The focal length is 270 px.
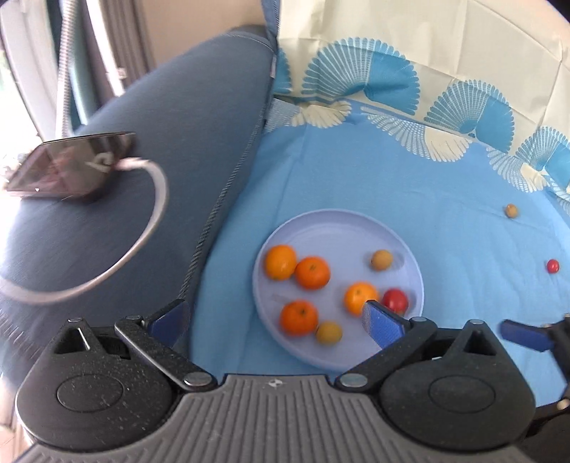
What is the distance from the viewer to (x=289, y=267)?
0.289 metres

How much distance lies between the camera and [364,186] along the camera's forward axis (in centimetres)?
40.5

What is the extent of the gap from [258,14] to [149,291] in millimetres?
766

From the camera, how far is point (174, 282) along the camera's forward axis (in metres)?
0.240

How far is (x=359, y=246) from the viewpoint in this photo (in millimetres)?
325

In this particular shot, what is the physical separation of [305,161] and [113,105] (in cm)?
30.5

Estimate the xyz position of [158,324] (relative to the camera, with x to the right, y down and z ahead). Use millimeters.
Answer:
(-51, 37, 101)

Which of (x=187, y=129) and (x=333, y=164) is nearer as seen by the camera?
(x=187, y=129)

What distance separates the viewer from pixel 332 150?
44.9 centimetres

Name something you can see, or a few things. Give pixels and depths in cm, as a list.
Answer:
- cushion (178, 160): 24.2 cm

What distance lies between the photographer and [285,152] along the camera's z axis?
435 millimetres

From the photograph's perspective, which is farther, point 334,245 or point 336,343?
point 334,245

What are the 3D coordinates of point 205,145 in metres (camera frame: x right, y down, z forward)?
(-0.083, -0.107, 0.282)

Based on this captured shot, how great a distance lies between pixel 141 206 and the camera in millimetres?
188

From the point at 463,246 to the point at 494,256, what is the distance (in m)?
0.070

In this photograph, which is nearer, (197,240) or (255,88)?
(197,240)

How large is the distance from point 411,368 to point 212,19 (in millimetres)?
896

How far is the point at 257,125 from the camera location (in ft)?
1.450
